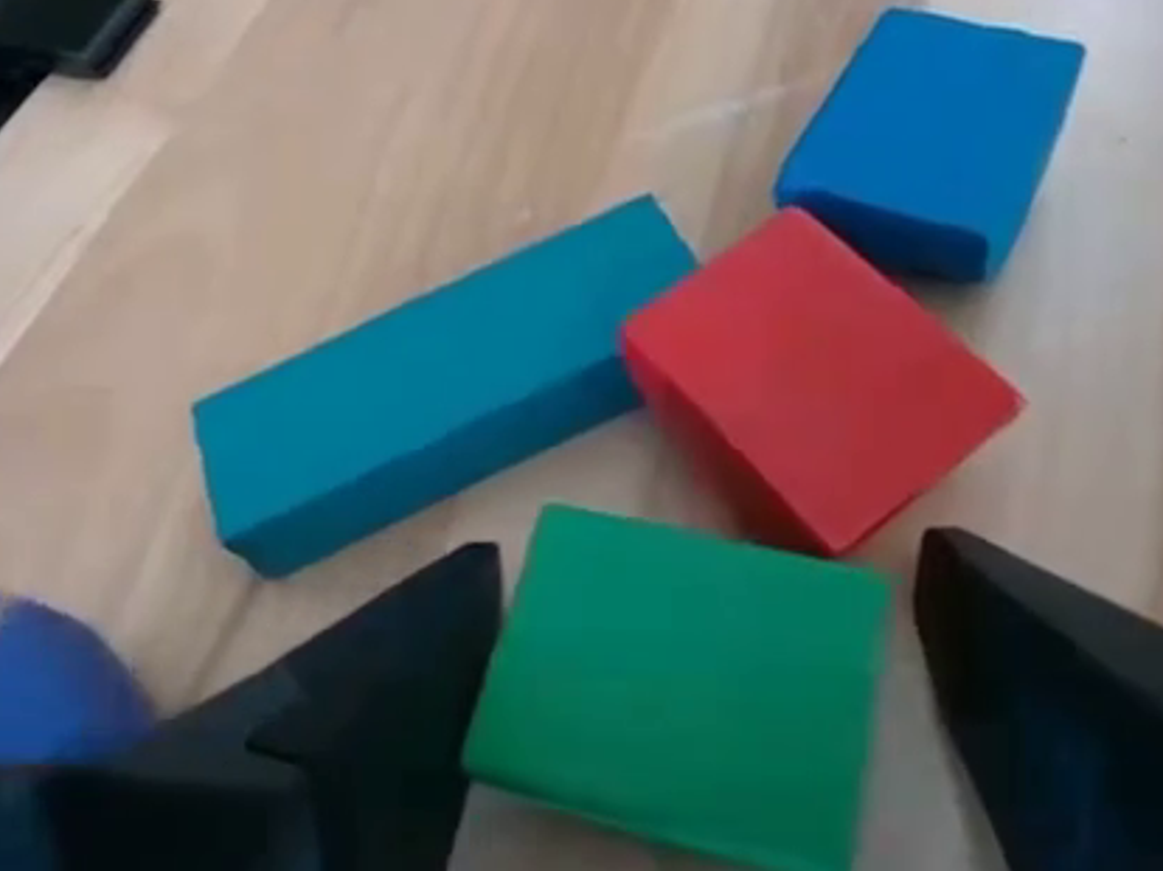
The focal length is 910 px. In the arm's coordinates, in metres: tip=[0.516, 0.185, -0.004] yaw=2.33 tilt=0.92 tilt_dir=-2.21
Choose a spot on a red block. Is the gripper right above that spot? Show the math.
Red block: at (821, 372)
Where the gripper would land: (717, 574)
Offset right in the image ≈ 0.014 m
Offset up in the image ≈ 0.012 m
Image right, in the arm's axes = (cos(yaw), sin(yaw)) = (cos(2.33), sin(2.33)) = (-0.688, 0.725)
Image up, in the arm's axes = (-sin(yaw), cos(yaw)) = (-0.725, -0.688)
Move = offset right * image right + offset up * image up = 0.014 * (-0.688, 0.725) + 0.012 * (-0.725, -0.688) = (-0.018, 0.002) m
Goal = tip + move = (0.516, 0.185) + (-0.018, 0.002) = (0.498, 0.187) m
Distance to move = sqrt((-0.018)^2 + 0.002^2) = 0.018 m
Lined up (within 0.02 m)? 0.018 < 0.02, so yes
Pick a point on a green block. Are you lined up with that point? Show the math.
Green block: at (684, 684)
Where the gripper would land: (717, 574)
Offset right in the image ≈ -0.001 m
Offset up in the image ≈ -0.020 m
Image right, in the arm's axes = (cos(yaw), sin(yaw)) = (cos(2.33), sin(2.33)) = (-0.688, 0.725)
Image up, in the arm's axes = (-sin(yaw), cos(yaw)) = (-0.725, -0.688)
Move = offset right * image right + offset up * image up = -0.001 * (-0.688, 0.725) + (-0.020) * (-0.725, -0.688) = (0.015, 0.013) m
Goal = tip + move = (0.516, 0.185) + (0.015, 0.013) = (0.531, 0.198) m
Distance to move = sqrt(0.015^2 + 0.013^2) = 0.01985 m
Lined up (within 0.02 m)? 0.01985 < 0.02, so yes
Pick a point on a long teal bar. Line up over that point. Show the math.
Long teal bar: at (442, 380)
Where the gripper would land: (717, 574)
Offset right in the image ≈ -0.030 m
Offset up in the image ≈ 0.019 m
Image right, in the arm's axes = (cos(yaw), sin(yaw)) = (cos(2.33), sin(2.33)) = (-0.688, 0.725)
Image up, in the arm's axes = (-sin(yaw), cos(yaw)) = (-0.725, -0.688)
Move = offset right * image right + offset up * image up = -0.030 * (-0.688, 0.725) + 0.019 * (-0.725, -0.688) = (0.007, -0.035) m
Goal = tip + move = (0.516, 0.185) + (0.007, -0.035) = (0.523, 0.150) m
Distance to move = sqrt(0.007^2 + (-0.035)^2) = 0.036 m
Lined up already (within 0.02 m)? 0.036 >= 0.02, so no
